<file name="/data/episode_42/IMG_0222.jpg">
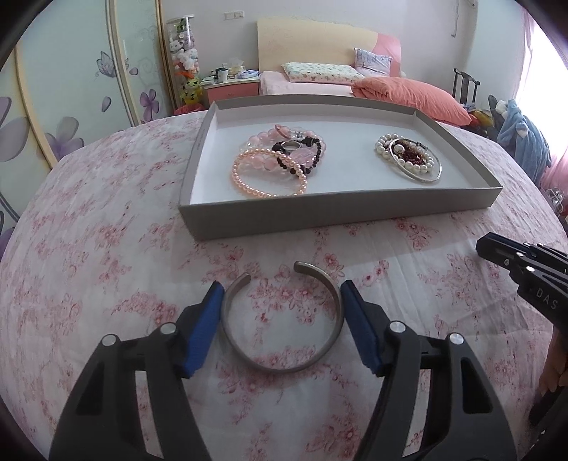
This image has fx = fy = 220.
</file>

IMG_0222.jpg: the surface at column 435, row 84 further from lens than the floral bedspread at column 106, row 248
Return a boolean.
true

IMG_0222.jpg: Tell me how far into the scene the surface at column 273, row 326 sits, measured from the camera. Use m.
0.113m

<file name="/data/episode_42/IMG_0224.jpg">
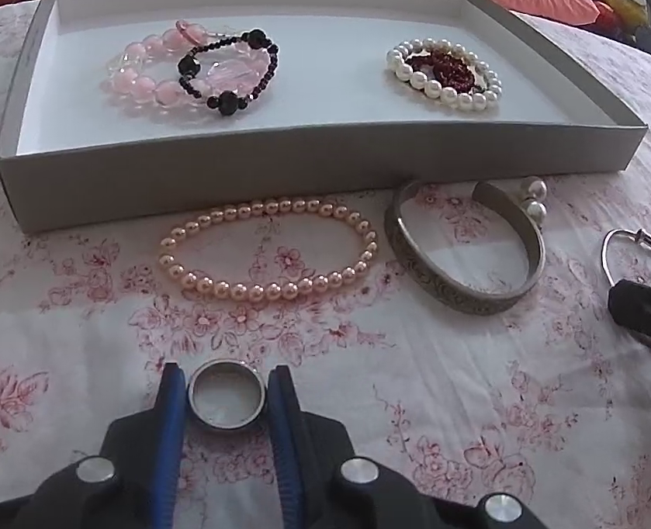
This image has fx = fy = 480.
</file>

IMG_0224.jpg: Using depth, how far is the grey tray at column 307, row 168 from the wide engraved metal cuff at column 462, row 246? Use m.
0.067m

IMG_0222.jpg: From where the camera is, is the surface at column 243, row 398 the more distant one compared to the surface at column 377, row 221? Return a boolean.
false

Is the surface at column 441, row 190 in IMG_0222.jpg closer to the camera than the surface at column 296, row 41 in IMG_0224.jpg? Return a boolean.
true

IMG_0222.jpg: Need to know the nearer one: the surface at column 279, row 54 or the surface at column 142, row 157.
the surface at column 142, row 157

